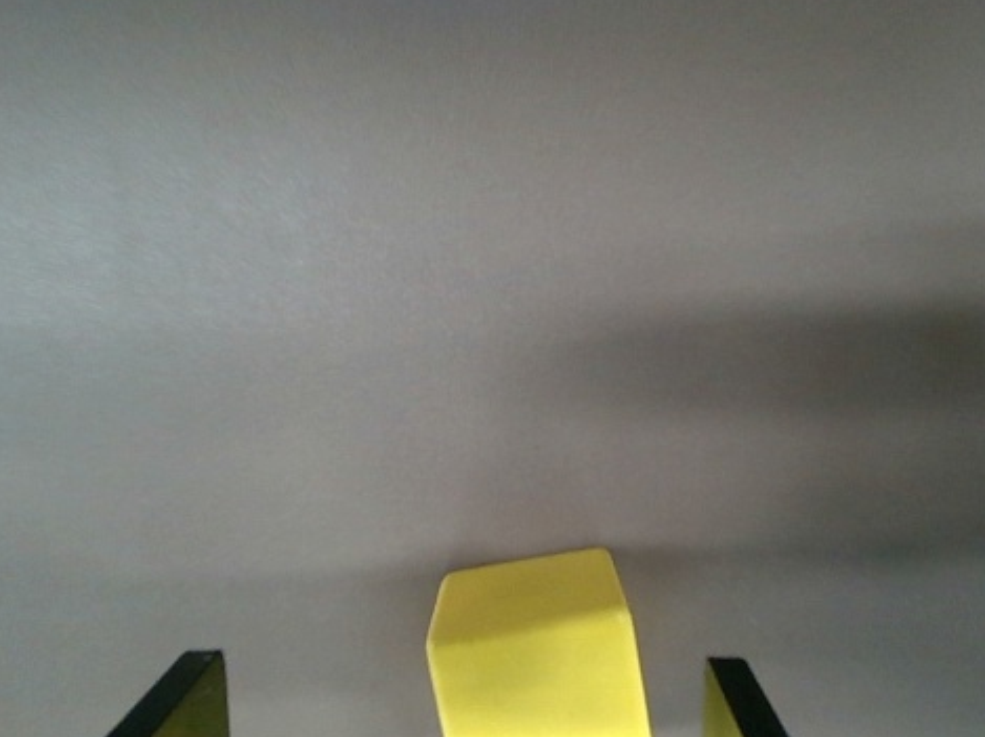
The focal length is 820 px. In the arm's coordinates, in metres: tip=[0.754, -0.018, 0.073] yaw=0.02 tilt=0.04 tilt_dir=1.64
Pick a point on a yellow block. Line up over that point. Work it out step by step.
Yellow block: at (542, 714)
Spot straight below the gripper: (481, 614)
Error right in the image ≈ 0.015 m
Error up in the image ≈ -0.021 m
Image right, in the arm's axes = (cos(yaw), sin(yaw)) = (cos(0.02), sin(0.02)) = (1.000, 0.020)
Image up, in the arm's axes = (-sin(yaw), cos(yaw)) = (-0.020, 1.000)
Move = error right × image right + error up × image up = 0.015 × (1.000, 0.020) + (-0.021) × (-0.020, 1.000) = (0.015, -0.021) m
Target = tip + move = (0.754, -0.018) + (0.015, -0.021) = (0.769, -0.039) m
Length of the move = √(0.015² + (-0.021)²) = 0.026 m
Lined up to begin with (within 0.02 m)? 0.026 ≥ 0.02, so no
